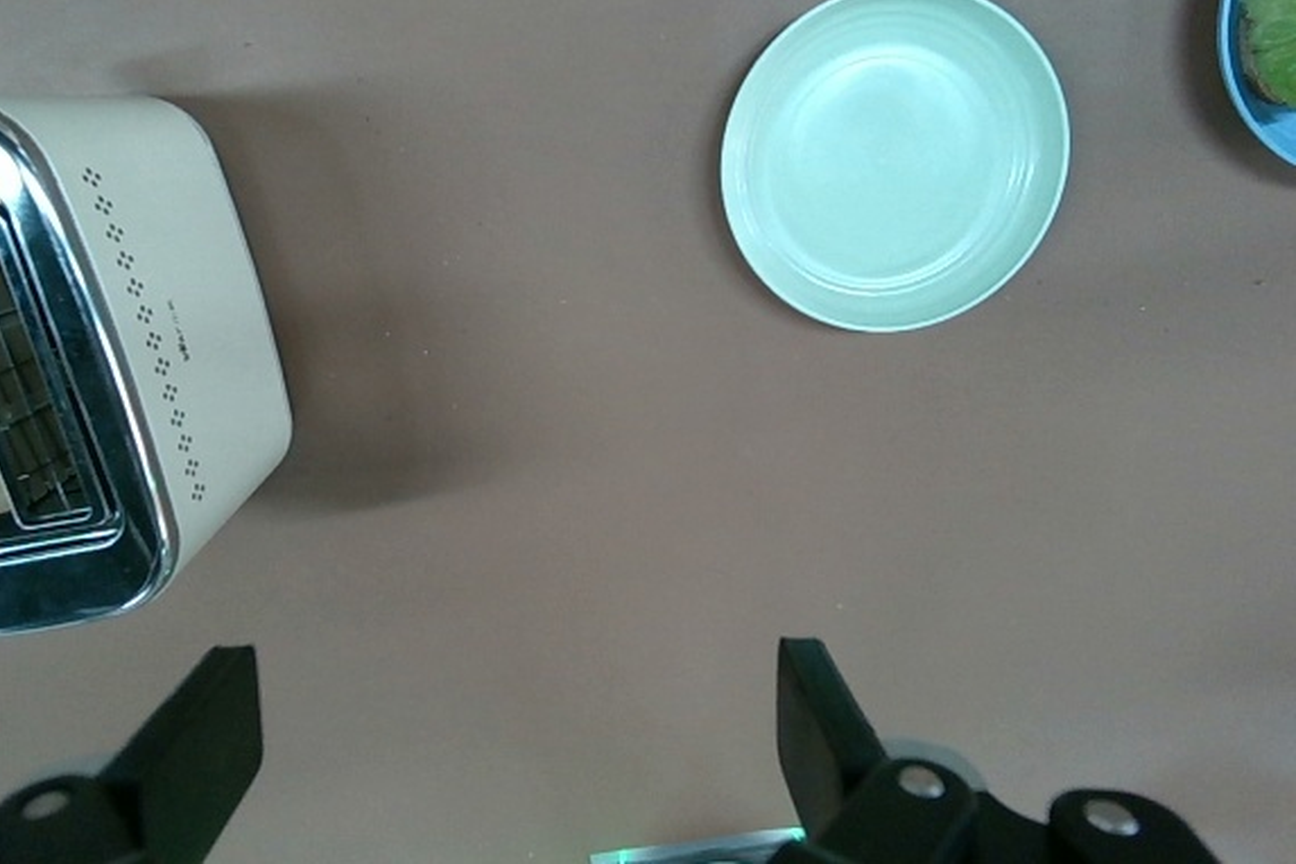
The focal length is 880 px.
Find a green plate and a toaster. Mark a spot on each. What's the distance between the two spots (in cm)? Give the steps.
Green plate: pixel (896, 141), depth ≈ 51.5 cm
Toaster: pixel (53, 243), depth ≈ 37.1 cm
Offset across the image ≈ 41.8 cm
Depth offset = 51.5 − 37.1 = 14.4 cm
Straight-line distance = √(offset across the image² + depth offset²) = √(41.8² + 14.4²) = 44.2 cm
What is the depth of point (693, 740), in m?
0.633
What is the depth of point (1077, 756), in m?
0.624
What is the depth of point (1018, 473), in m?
0.571
